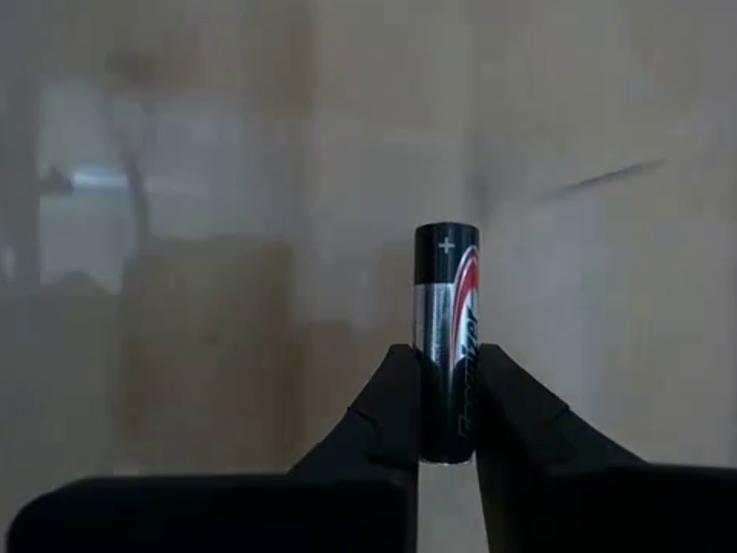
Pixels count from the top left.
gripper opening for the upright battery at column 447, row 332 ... 1.3 cm
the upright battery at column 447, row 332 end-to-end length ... 4.4 cm
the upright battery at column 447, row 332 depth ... 9.3 cm
